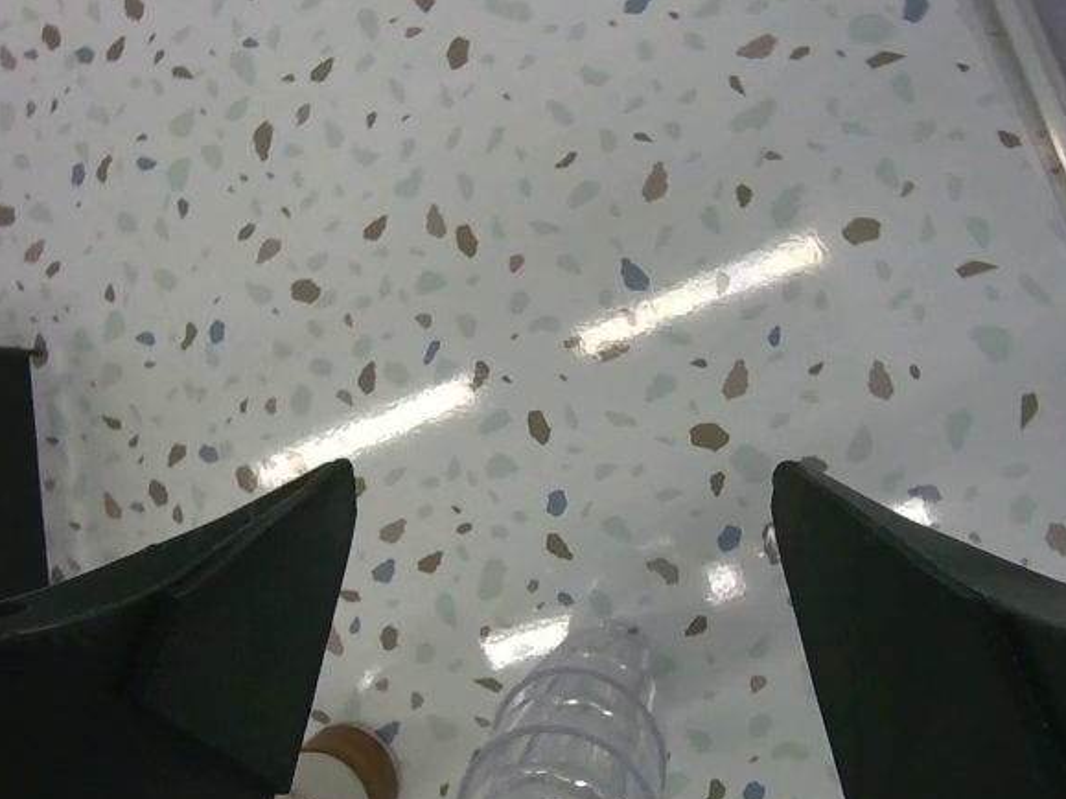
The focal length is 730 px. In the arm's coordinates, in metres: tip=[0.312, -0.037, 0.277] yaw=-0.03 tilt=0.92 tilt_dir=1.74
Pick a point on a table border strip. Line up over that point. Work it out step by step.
Table border strip: at (1052, 87)
Where the gripper would land: (683, 435)
Offset right in the image ≈ 0.190 m
Offset up in the image ≈ 0.182 m
Image right, in the arm's axes = (cos(yaw), sin(yaw)) = (cos(-0.03), sin(-0.03)) = (1.000, -0.030)
Image up, in the arm's axes = (-sin(yaw), cos(yaw)) = (0.030, 1.000)
Move = offset right · image right + offset up · image up = 0.190 · (1.000, -0.030) + 0.182 · (0.030, 1.000) = (0.195, 0.176) m
New position = tip + move = (0.312, -0.037) + (0.195, 0.176) = (0.507, 0.139) m
Length of the move = √(0.195² + 0.176²) = 0.263 m
Lined up already (within 0.02 m)? 0.263 ≥ 0.02, so no
